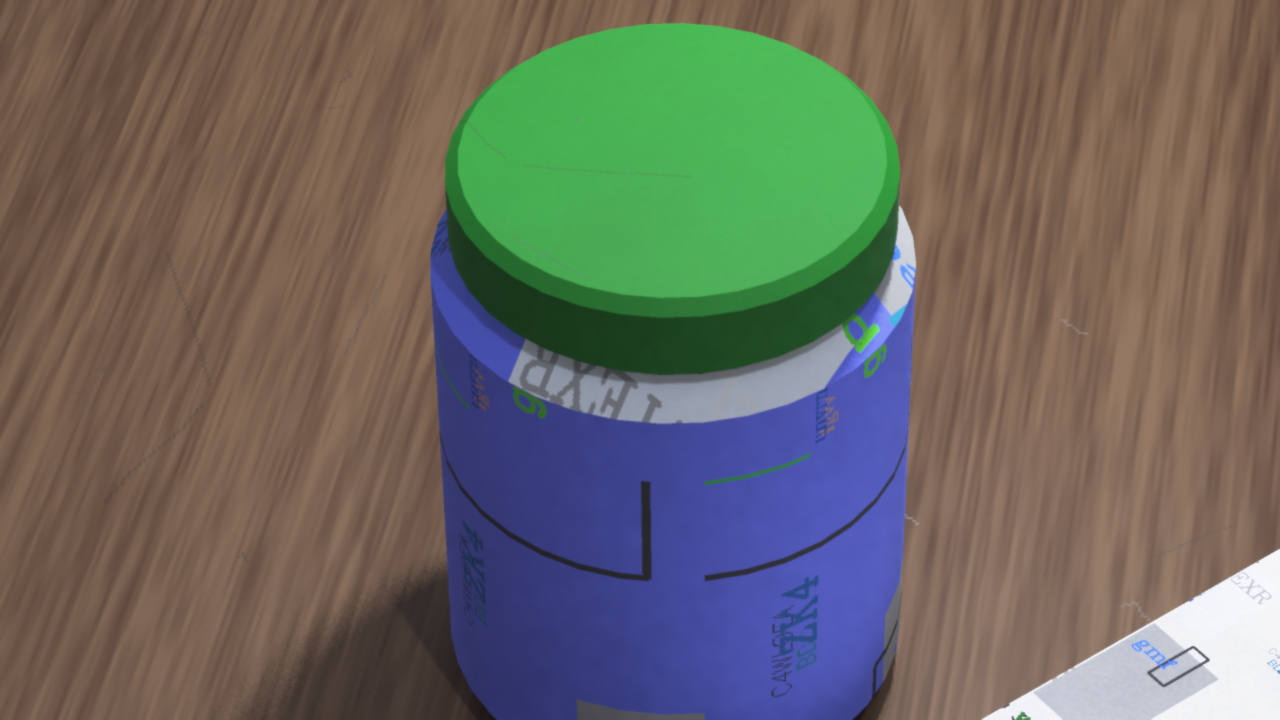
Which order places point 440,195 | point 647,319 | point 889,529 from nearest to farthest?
point 647,319 < point 889,529 < point 440,195

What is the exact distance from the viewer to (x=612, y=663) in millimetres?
648

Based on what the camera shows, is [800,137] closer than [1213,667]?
Yes

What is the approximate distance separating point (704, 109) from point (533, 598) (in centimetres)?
8.0

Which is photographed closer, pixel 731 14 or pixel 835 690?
pixel 835 690

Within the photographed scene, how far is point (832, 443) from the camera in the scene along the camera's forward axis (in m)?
0.626

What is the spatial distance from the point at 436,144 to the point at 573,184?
0.173 m

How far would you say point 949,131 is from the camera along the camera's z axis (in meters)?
0.792

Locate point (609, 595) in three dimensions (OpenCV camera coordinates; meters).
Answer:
(-0.005, 0.036, 0.638)

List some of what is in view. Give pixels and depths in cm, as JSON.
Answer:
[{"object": "jar", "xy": [673, 382], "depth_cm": 61.2}]

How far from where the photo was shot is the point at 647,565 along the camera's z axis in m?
0.632

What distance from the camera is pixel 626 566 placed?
63.2 cm

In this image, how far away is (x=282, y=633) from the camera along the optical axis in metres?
0.697

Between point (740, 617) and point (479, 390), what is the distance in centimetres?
5.4

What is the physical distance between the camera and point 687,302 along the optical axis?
1.974 feet

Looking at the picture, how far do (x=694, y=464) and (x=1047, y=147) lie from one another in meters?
0.192

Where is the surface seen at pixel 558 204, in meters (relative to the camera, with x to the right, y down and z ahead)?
(-0.012, -0.023, 0.617)

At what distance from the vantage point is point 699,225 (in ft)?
2.012
